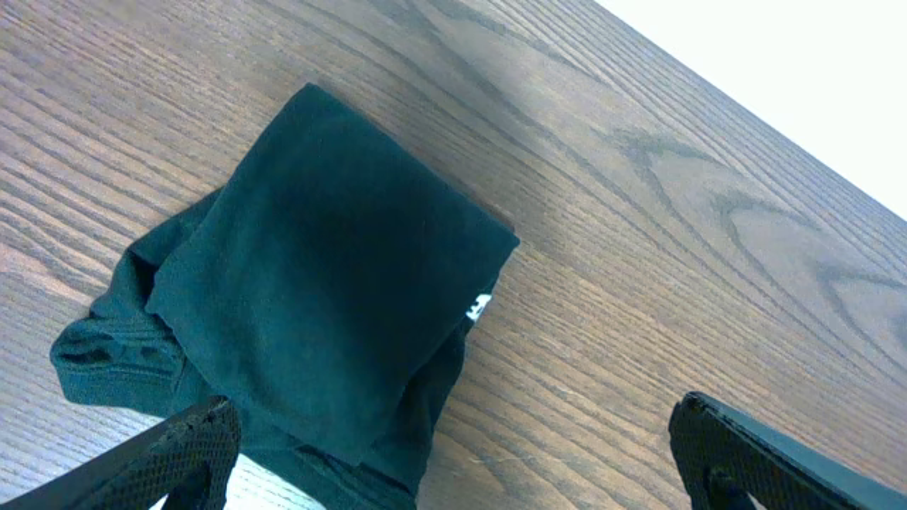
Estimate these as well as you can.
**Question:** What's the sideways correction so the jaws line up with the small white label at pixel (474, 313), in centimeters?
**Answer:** Roughly 1.0 centimetres right.

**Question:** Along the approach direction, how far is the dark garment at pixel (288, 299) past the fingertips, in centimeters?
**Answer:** 11.7 centimetres or so.

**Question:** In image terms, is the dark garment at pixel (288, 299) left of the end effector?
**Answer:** yes

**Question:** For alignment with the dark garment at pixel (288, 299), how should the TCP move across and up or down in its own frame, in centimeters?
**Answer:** It's 8.0 centimetres left and 4.3 centimetres down.

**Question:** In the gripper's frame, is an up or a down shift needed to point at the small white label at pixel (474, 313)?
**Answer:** Shift down.

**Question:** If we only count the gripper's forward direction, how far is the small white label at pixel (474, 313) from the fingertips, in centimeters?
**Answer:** It's 15.6 centimetres.

